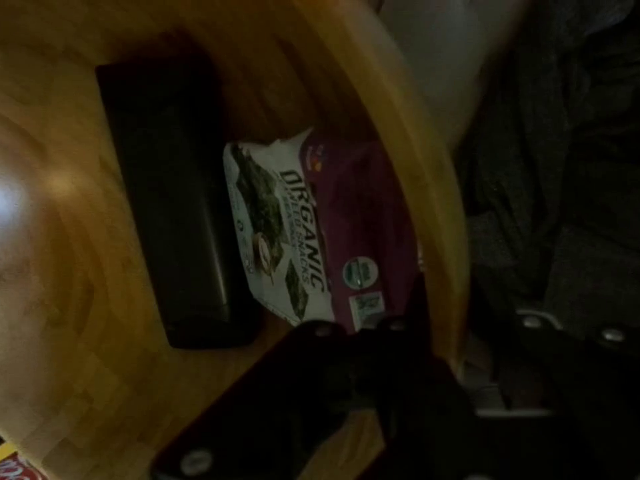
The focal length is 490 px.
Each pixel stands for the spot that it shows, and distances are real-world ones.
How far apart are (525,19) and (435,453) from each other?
0.76m

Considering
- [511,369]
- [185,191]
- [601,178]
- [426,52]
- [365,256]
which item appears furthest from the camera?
[601,178]

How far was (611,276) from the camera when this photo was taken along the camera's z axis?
0.77 meters

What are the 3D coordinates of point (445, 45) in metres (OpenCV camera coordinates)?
(0.175, -0.271, 0.667)

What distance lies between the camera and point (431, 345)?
0.378 ft

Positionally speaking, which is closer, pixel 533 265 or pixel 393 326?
pixel 393 326

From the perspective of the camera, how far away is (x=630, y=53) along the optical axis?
686mm

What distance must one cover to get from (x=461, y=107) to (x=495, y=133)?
7.0 cm

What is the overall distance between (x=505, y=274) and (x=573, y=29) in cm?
41.4

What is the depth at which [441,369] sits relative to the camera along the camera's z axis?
0.10m

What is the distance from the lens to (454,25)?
65.4 centimetres

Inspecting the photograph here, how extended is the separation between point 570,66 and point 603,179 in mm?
187

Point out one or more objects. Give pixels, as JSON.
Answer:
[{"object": "purple-and-white snack packet", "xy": [340, 235]}]

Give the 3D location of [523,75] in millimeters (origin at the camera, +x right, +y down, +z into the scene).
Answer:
(294, -238, 686)

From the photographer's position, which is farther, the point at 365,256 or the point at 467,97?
the point at 467,97

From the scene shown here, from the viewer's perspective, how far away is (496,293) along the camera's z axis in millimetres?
134

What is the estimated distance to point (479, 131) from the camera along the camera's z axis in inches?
29.67

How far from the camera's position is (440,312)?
0.402ft
